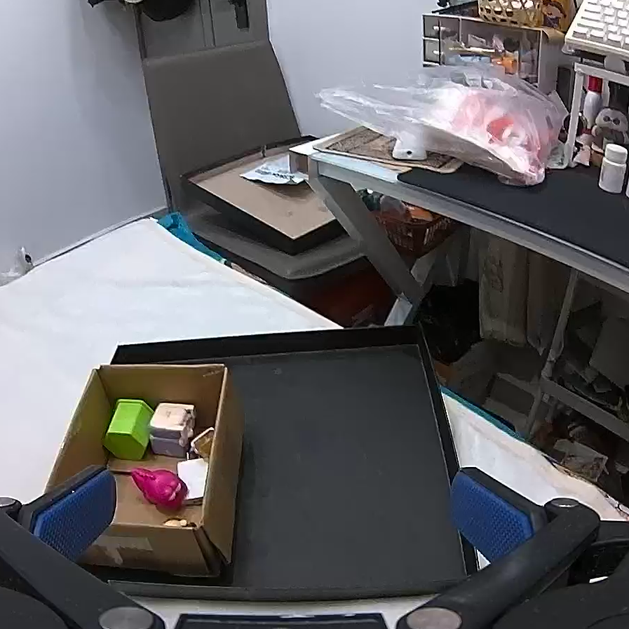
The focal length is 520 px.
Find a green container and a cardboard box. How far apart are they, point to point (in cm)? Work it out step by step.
Green container: pixel (127, 433), depth: about 53.1 cm
Cardboard box: pixel (139, 538), depth: about 40.4 cm
Offset across the image: about 8.0 cm
Depth offset = 53.1 - 40.4 = 12.7 cm
Total distance = sqrt(offset across the image^2 + depth offset^2) = sqrt(8.0^2 + 12.7^2) = 15.0 cm
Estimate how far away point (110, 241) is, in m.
1.02
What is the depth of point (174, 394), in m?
0.56
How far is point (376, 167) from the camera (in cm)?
61.5
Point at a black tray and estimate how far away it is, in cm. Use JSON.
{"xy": [350, 458], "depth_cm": 55.0}
